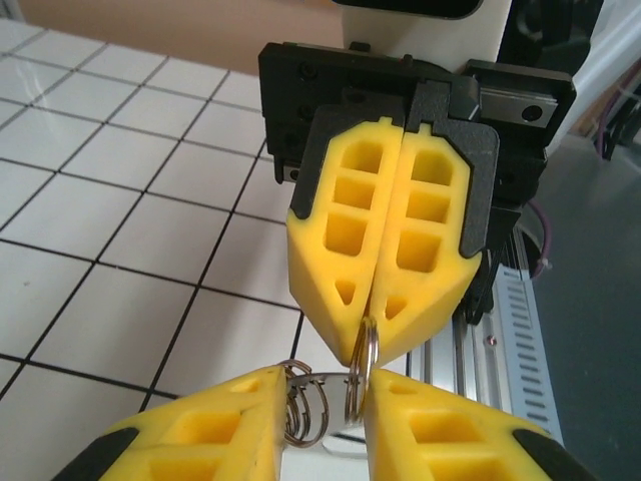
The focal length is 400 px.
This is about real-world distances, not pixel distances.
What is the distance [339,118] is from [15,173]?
1.493 feet

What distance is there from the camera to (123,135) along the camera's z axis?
1.601 feet

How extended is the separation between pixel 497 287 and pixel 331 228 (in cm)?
36.3

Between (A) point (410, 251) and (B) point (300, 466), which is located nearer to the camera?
(A) point (410, 251)

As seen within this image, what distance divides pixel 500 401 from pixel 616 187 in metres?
0.410

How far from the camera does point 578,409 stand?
34.0cm

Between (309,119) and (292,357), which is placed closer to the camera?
(309,119)

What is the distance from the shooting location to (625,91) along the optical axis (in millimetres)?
570

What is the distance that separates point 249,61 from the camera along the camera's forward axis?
0.670 m

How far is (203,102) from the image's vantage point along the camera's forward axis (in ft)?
1.826

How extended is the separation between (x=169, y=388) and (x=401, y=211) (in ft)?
0.893

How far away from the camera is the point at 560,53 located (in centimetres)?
20.2

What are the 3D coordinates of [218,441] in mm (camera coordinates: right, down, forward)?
(-19, 37, 74)

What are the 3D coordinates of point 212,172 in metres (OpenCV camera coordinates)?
(-0.125, -0.083, 0.468)

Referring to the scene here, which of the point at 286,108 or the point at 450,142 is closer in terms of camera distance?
the point at 450,142

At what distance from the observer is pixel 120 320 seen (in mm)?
335

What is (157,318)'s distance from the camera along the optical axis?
1.118 feet
